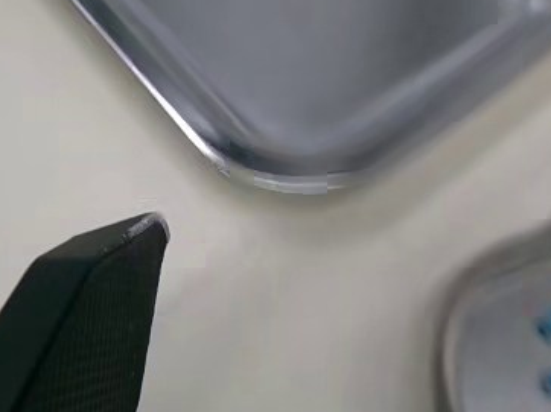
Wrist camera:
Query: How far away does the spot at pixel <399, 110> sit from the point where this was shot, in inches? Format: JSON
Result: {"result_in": 7.6}
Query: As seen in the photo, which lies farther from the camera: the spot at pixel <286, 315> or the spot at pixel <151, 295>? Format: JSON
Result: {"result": "spot at pixel <286, 315>"}
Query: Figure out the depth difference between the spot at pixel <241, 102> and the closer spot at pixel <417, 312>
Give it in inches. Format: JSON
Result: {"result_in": 1.3}
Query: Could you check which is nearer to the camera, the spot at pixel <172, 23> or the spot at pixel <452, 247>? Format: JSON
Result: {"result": "spot at pixel <452, 247>"}
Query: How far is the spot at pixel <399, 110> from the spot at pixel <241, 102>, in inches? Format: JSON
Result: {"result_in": 2.3}
